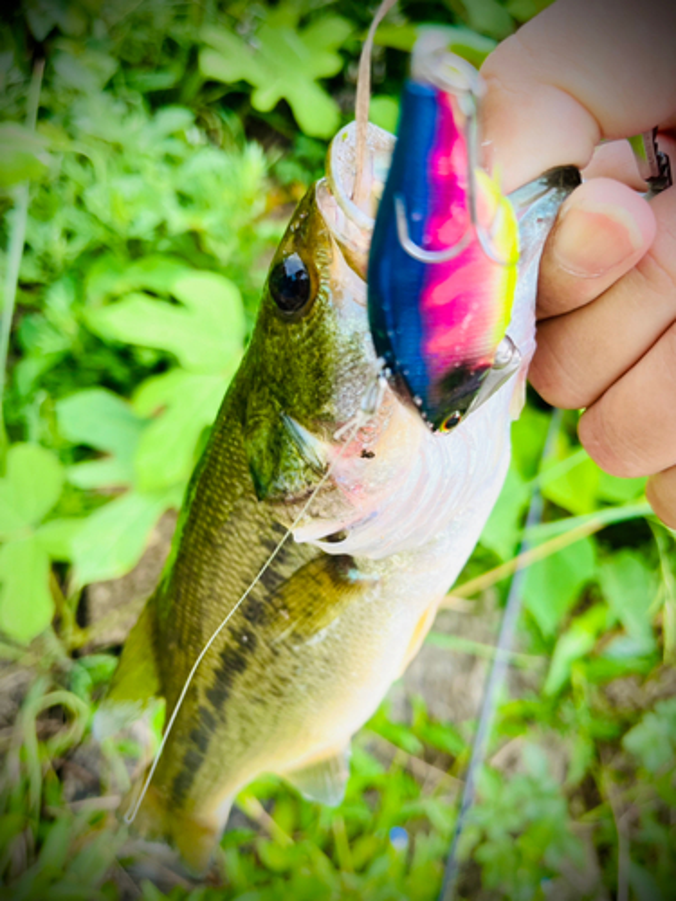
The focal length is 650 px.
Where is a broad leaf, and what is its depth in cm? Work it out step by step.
Position in the image: (181, 323)
Edges: (89, 319), (244, 323)
Size in the image = √((244 - 89)² + (323 - 319)²) = 155 px
Actual size ≈ 5.5 cm
Distance from the camera = focal length · actual size / size in the image = 650 · 5.5 / 155 = 23.1 cm
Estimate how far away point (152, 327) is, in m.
0.230
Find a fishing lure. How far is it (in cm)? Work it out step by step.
Position in the image: (444, 249)
Edges: (437, 29), (447, 429)
Size in the image = √((447 - 437)² + (429 - 29)²) = 400 px
Actual size ≈ 5.6 cm
Distance from the camera = focal length · actual size / size in the image = 650 · 5.6 / 400 = 9.1 cm
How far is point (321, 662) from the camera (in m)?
0.190
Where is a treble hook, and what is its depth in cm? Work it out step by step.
Position in the image: (469, 107)
Edges: (453, 54), (453, 258)
Size in the image = 258 - 54 = 204 px
Actual size ≈ 2.5 cm
Distance from the camera = focal length · actual size / size in the image = 650 · 2.5 / 204 = 8.0 cm
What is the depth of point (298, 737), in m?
0.216
